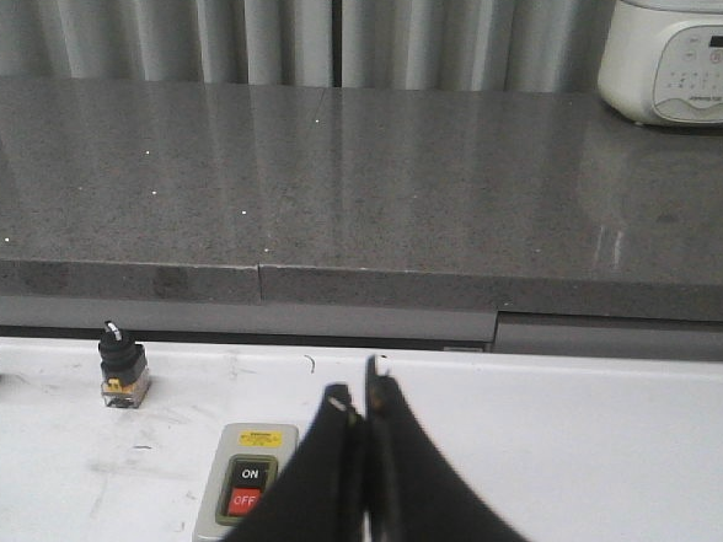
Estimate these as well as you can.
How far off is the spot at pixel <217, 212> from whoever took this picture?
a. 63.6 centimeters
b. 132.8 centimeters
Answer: a
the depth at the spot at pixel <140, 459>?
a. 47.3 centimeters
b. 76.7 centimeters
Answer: a
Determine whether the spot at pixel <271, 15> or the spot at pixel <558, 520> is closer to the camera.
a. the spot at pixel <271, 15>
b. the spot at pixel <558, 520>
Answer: b
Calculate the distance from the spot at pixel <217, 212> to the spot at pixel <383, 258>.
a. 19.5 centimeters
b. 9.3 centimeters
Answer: a
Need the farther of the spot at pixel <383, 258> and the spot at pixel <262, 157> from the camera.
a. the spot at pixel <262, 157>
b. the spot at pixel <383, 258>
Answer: a
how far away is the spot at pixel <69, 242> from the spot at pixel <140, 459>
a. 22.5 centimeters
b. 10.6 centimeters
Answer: a
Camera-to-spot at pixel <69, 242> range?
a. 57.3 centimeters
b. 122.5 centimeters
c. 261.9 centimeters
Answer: a
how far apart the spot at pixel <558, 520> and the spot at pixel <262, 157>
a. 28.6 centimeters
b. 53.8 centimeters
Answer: b
